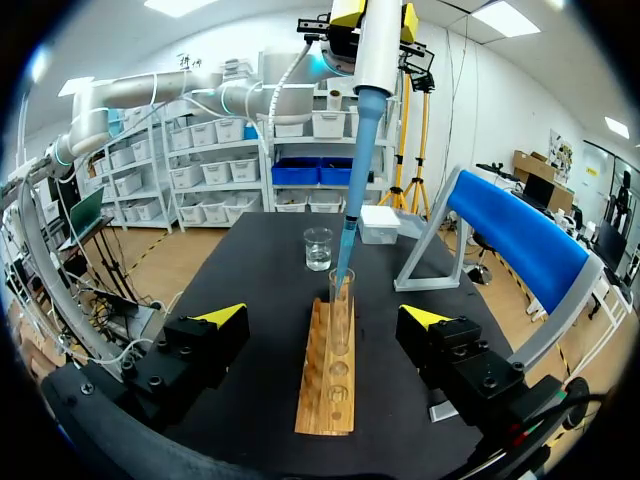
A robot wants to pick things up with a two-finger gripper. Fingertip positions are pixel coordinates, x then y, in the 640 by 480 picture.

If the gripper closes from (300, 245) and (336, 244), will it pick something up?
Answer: Yes

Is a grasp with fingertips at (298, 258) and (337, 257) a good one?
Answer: No

